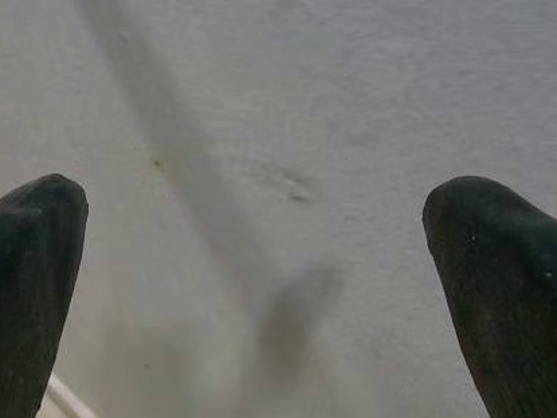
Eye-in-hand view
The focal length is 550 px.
<question>Measure pixel (179, 71) to pixel (113, 19), straight line. Answer in millimetres.</question>
<answer>about 35 millimetres</answer>
<question>From where the camera stands, is pixel (545, 77) or pixel (113, 19) closer?</question>
<answer>pixel (545, 77)</answer>
<question>How far back from the lens is pixel (179, 71)? Answer in millimetres.</question>
<answer>about 191 millimetres</answer>
<question>What depth does the camera see pixel (365, 182) at? Answer in millimetres.</question>
<answer>about 168 millimetres</answer>
<question>What is the direct line distance between pixel (134, 82) and pixel (365, 182)? Answer in millimetres.</question>
<answer>about 104 millimetres</answer>
<question>Can you tell how far pixel (134, 82) is from the camera? Answer in millimetres.</question>
<answer>about 211 millimetres</answer>
